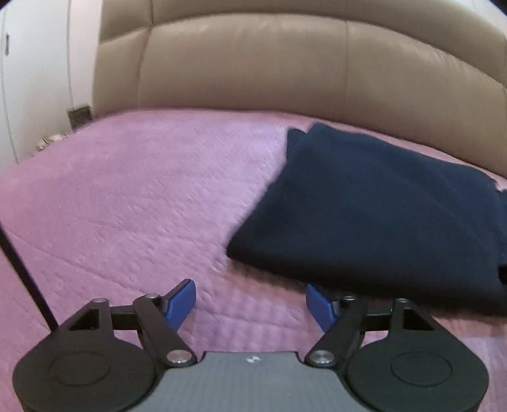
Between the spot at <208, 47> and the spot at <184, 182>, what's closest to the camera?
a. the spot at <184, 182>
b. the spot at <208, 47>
a
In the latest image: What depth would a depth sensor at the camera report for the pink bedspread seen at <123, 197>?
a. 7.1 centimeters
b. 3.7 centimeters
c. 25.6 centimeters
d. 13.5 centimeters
c
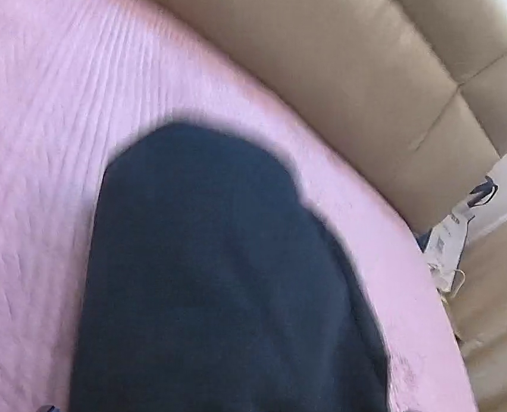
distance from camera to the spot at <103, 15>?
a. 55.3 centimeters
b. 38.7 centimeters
a
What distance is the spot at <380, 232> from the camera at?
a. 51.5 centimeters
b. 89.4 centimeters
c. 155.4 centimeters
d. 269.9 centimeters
b
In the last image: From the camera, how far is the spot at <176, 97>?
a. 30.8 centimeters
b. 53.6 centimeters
b
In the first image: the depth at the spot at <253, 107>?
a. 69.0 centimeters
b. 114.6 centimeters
a
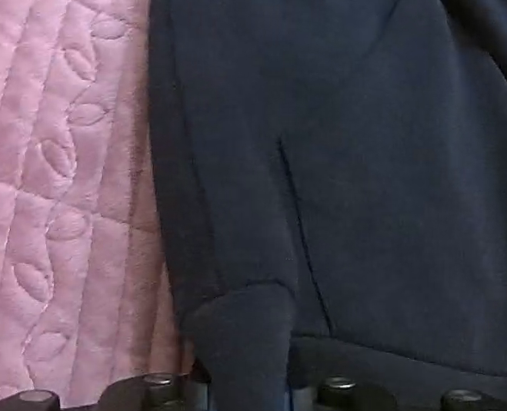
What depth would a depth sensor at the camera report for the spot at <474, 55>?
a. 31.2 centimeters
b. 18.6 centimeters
a
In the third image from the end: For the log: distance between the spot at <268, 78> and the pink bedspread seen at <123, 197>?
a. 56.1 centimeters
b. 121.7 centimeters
a
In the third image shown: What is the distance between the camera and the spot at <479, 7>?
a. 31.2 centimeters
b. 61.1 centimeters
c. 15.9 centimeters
a
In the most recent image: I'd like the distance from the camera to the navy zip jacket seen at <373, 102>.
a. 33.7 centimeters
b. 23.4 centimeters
b
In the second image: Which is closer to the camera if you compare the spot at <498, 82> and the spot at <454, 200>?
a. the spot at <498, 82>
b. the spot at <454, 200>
a
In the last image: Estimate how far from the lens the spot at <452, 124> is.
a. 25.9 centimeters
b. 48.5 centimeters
a
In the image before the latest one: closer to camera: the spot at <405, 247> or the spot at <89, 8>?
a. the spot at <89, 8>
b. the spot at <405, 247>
a
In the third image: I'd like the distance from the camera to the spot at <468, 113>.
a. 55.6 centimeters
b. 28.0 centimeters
b
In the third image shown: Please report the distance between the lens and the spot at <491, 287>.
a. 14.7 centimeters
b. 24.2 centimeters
b
